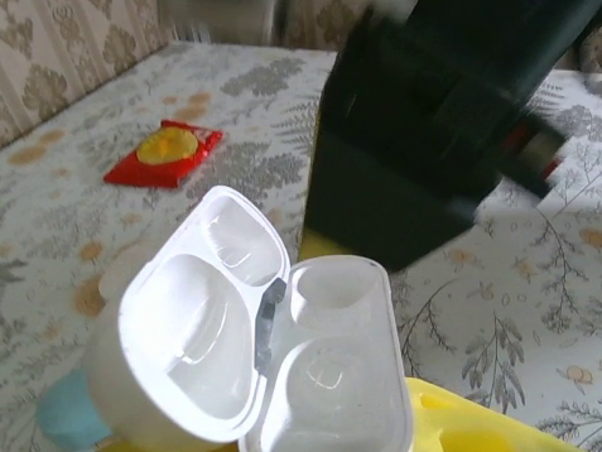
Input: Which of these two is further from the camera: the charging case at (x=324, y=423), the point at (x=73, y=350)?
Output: The point at (x=73, y=350).
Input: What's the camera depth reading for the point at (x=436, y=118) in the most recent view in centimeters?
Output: 13.0 centimeters.
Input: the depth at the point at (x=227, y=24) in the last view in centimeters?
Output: 14.2 centimeters.
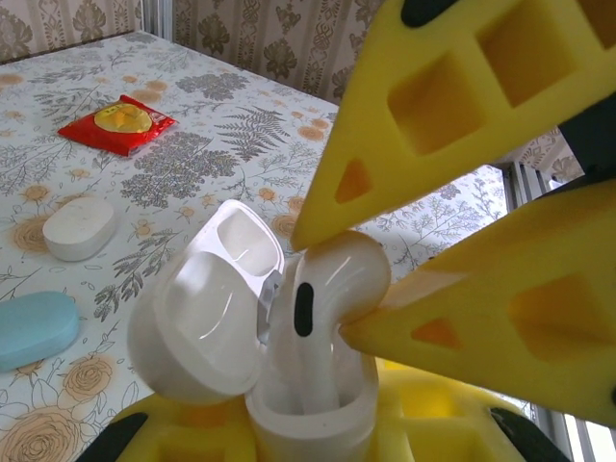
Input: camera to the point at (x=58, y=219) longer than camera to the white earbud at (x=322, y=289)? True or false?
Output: True.
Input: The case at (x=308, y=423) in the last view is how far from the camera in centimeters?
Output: 5.2 centimeters.
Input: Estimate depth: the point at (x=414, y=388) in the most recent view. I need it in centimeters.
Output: 6.8 centimeters.
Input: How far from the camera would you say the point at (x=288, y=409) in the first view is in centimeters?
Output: 6.3 centimeters.
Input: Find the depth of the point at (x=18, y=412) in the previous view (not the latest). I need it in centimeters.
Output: 30.5 centimeters.
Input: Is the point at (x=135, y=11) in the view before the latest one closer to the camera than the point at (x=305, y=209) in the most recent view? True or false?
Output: False.
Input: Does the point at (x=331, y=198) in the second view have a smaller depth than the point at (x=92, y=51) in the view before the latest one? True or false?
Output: True.
